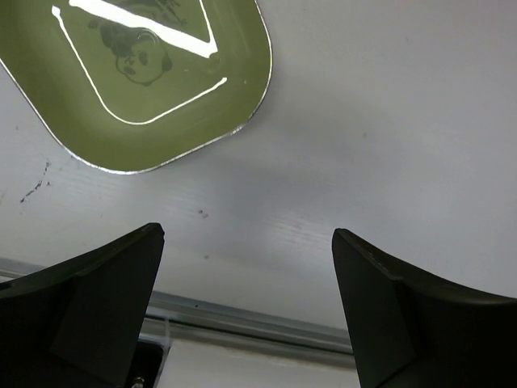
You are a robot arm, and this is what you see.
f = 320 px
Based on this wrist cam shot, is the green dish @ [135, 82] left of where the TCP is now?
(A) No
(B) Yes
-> (B)
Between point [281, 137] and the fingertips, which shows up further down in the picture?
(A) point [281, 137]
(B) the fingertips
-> (B)
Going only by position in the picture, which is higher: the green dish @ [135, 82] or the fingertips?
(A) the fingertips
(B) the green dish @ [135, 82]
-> (B)
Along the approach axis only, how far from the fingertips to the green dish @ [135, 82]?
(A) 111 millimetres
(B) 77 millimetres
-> (A)
